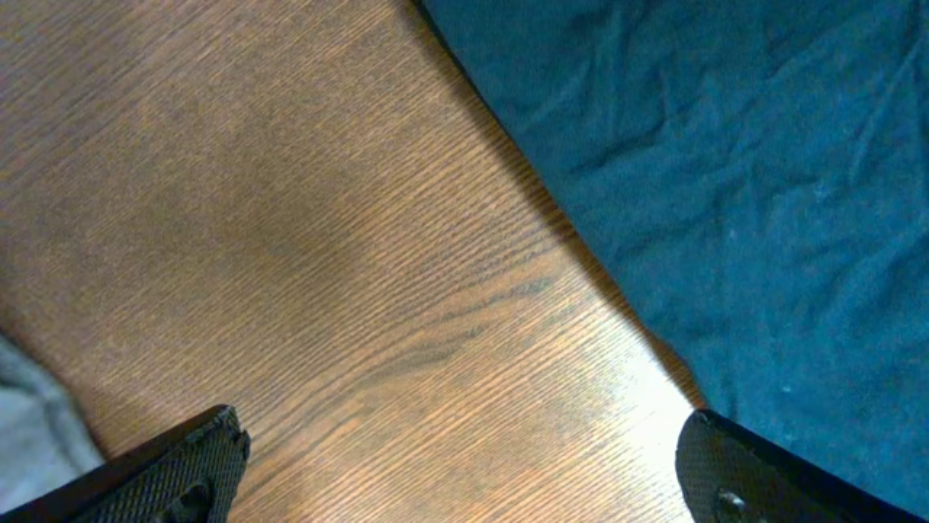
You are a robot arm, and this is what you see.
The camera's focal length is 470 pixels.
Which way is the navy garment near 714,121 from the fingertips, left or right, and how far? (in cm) Maybe 10.0 centimetres to the right.
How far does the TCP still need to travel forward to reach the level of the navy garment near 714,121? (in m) About 0.120 metres, forward only.
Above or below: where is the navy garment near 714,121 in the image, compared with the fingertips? The navy garment near 714,121 appears above the fingertips in the image.
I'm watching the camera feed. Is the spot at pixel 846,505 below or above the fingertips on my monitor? The spot at pixel 846,505 appears below the fingertips in the image.
